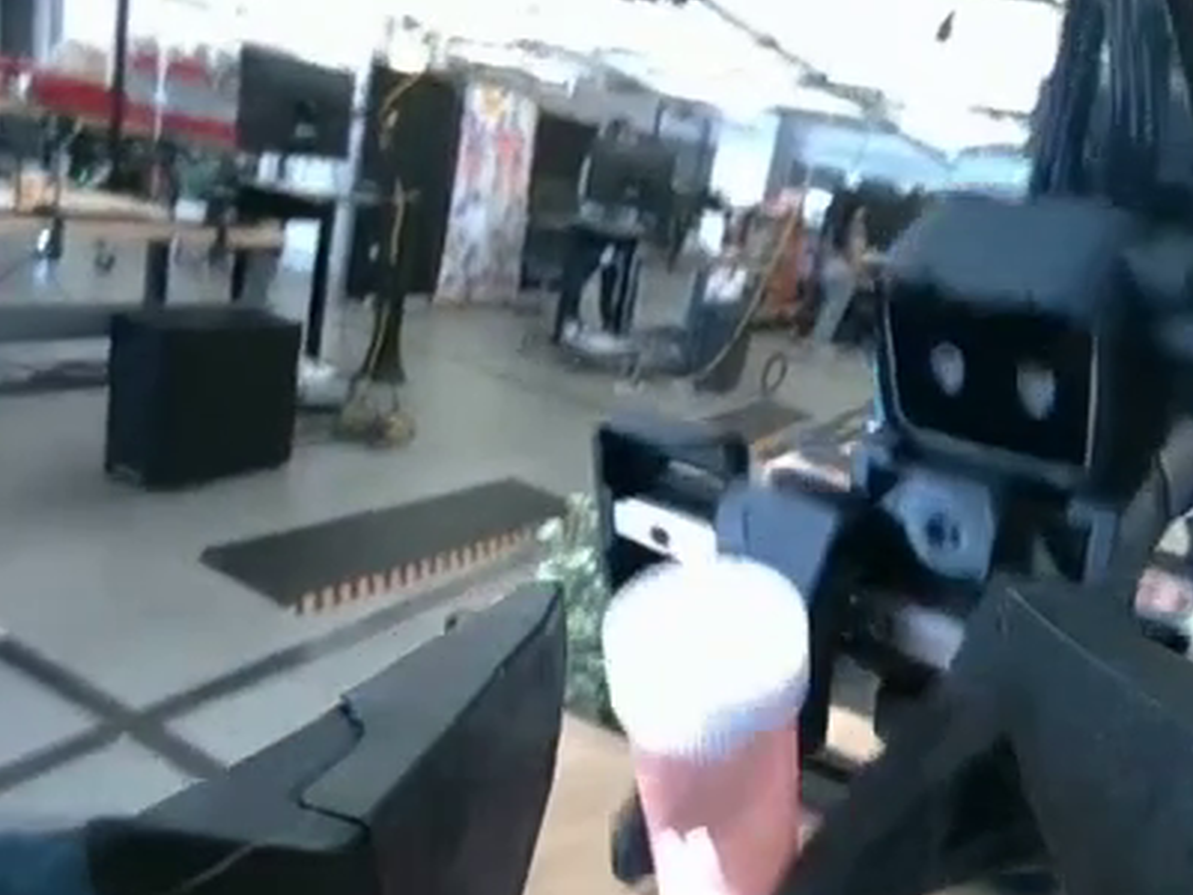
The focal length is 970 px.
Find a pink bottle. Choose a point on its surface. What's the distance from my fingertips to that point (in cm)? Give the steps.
Where the fingertips would meet: pixel (802, 633), depth ≈ 11.0 cm
Pink bottle: pixel (702, 625), depth ≈ 13.0 cm
Ahead = object depth − fingertip depth = 13.0 − 11.0 = 2.0 cm
Right of the fingertips ≈ -1.2 cm
Down from the fingertips ≈ 0.2 cm
Total distance = √(ahead² + right² + down²) = √(2.0² + (-1.2)² + 0.2²) = 2.3 cm
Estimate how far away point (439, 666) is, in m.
0.081
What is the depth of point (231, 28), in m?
4.367
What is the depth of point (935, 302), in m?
0.188
